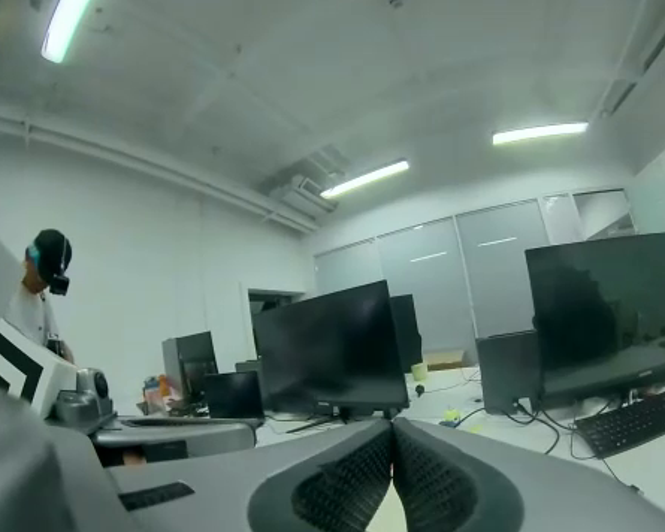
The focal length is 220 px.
depth check: the point at (x=413, y=223) vs the point at (x=304, y=215), which is farther
=> point at (x=304, y=215)
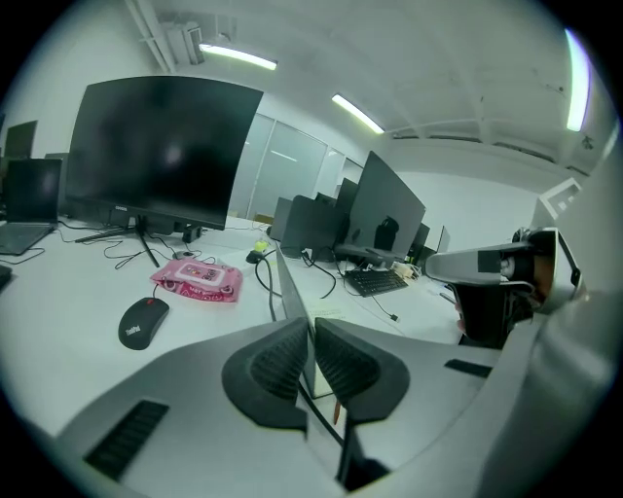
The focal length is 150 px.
depth check: the point at (x=270, y=133) vs the point at (x=232, y=360), which is farther
=> point at (x=270, y=133)
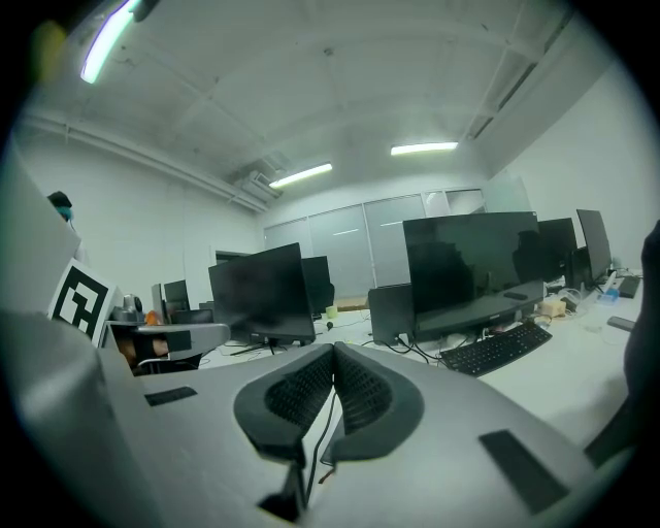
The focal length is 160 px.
depth check: the point at (x=324, y=266) vs the point at (x=352, y=152), which is farther
=> point at (x=352, y=152)
